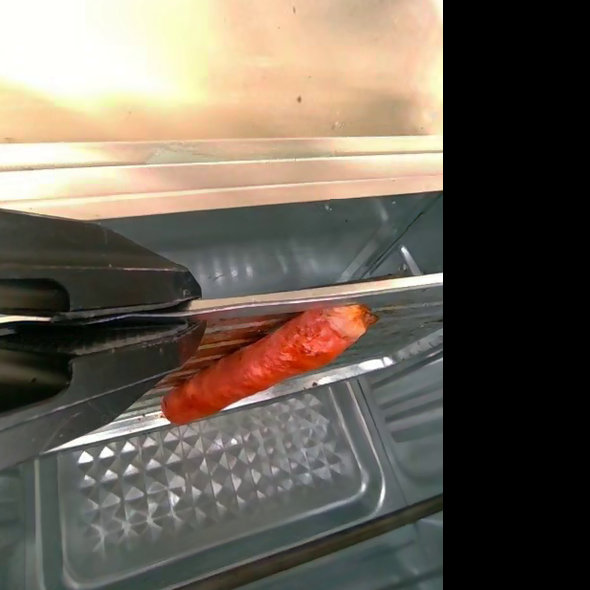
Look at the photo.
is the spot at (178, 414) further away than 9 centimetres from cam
Yes
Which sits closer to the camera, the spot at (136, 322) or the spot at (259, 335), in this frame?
spot at (136, 322)
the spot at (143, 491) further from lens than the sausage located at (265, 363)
Yes
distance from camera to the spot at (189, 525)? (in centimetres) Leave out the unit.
33.8
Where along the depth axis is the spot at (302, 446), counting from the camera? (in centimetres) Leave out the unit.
39.7
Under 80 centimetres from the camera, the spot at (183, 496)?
Yes
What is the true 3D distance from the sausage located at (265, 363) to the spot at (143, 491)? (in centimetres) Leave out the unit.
28.5
